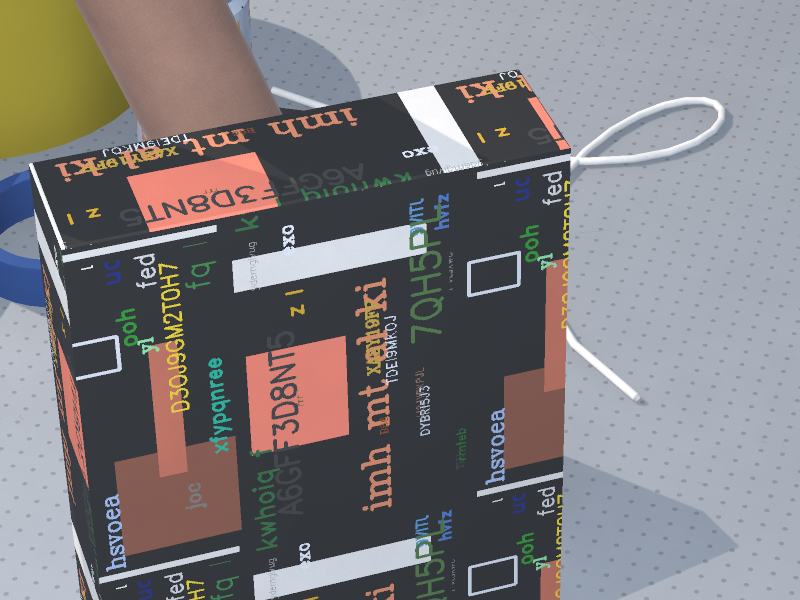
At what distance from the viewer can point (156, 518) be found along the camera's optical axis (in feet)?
3.460

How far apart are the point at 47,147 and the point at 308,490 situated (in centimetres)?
49.8

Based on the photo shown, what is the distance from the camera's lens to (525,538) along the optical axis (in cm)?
112.3

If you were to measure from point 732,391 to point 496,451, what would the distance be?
281 millimetres

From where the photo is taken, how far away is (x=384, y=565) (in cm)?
110.7

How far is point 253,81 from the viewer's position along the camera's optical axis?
42.47 inches

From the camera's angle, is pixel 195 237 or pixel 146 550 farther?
pixel 146 550

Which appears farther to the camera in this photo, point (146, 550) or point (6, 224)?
point (6, 224)

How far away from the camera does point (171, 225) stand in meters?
0.977

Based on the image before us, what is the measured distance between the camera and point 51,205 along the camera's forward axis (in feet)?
3.241

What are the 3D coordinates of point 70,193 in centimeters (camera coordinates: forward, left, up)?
(99.4, 11.8, 3.8)

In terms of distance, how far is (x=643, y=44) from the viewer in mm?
1591

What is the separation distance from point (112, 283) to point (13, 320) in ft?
1.390

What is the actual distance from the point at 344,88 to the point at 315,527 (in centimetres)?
52.0

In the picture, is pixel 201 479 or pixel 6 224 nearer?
pixel 201 479

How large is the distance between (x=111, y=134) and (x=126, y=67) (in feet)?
1.541

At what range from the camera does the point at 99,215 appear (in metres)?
0.983

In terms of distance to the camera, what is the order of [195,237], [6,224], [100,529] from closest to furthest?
[195,237], [100,529], [6,224]

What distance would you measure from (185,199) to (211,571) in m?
0.168

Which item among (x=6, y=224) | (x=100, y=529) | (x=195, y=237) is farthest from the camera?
(x=6, y=224)

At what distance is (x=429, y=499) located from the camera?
1094 mm

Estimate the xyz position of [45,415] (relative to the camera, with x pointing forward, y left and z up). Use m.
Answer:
(1.337, 0.171, -0.056)

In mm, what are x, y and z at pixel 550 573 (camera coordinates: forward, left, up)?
(1140, -62, -112)
